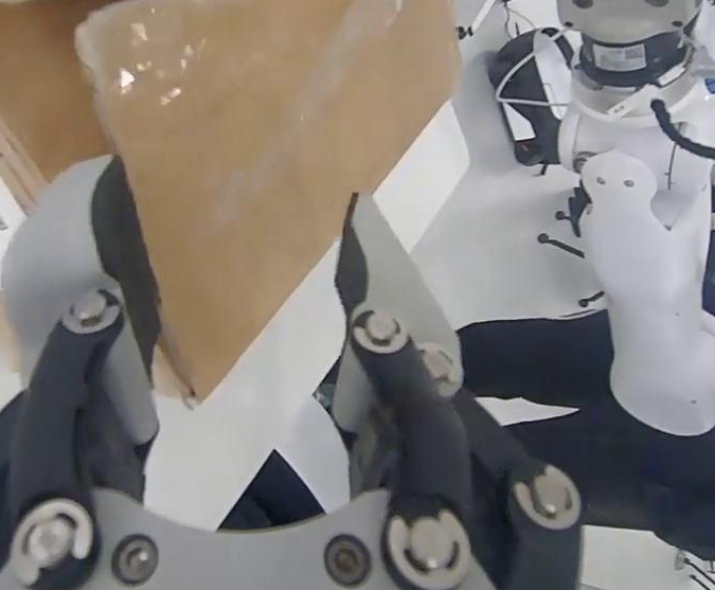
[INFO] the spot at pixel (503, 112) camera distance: 273.8 cm.
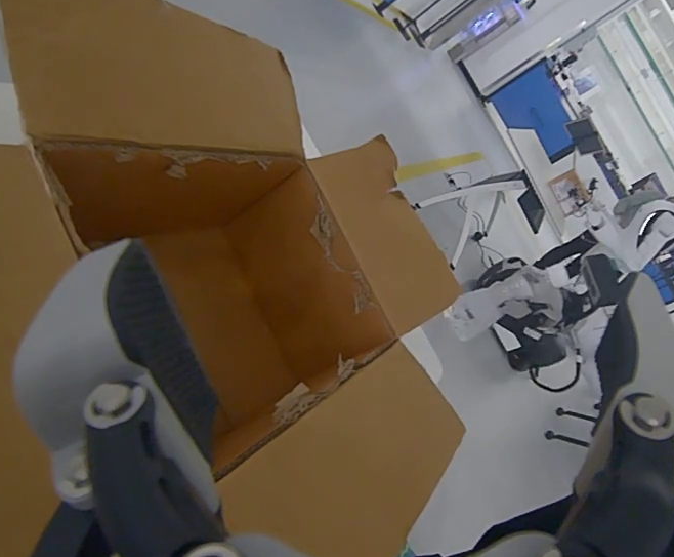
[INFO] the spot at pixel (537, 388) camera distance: 308.7 cm.
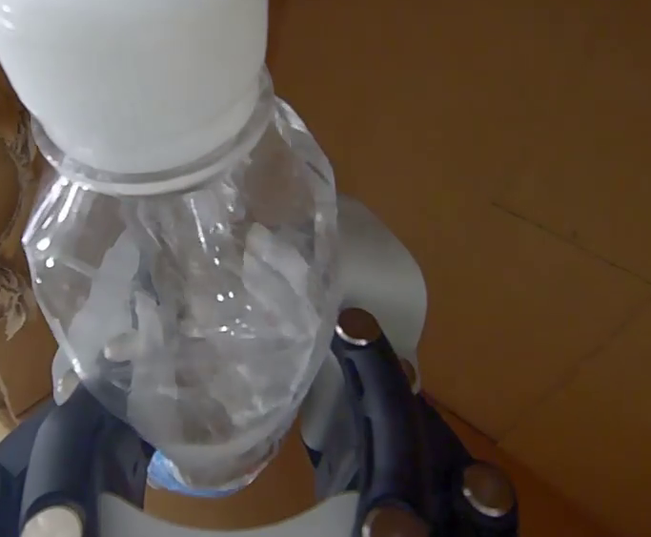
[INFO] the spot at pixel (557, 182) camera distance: 17.3 cm.
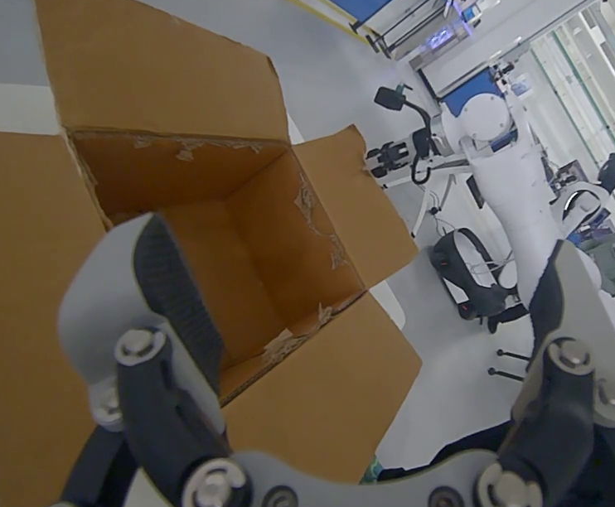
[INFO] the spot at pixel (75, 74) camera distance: 31.7 cm.
